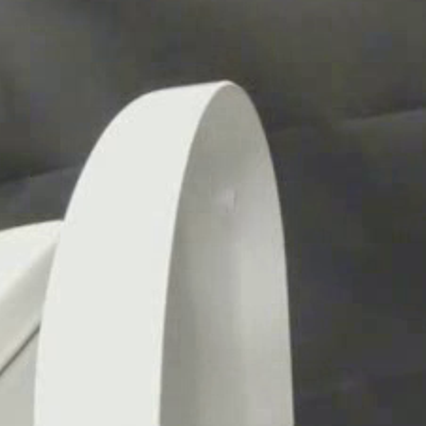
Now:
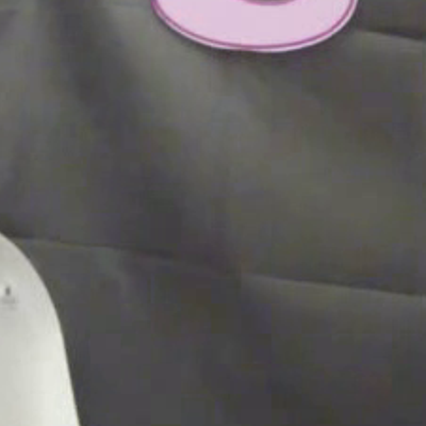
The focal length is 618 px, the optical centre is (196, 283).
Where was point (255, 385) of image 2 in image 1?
[389, 254]
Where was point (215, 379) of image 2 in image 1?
[344, 262]
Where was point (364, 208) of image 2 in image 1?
out of view
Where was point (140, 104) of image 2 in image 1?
out of view
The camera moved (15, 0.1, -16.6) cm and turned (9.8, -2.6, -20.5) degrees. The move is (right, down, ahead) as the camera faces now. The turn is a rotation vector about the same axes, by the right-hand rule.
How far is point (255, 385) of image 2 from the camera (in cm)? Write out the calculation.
Match in image 1: (389, 254)
Lens distortion: too large to triangulate
Estimated depth: about 83.4 cm
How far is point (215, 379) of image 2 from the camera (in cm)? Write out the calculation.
Match in image 1: (344, 262)
Lens distortion: too large to triangulate
Estimated depth: about 83.8 cm
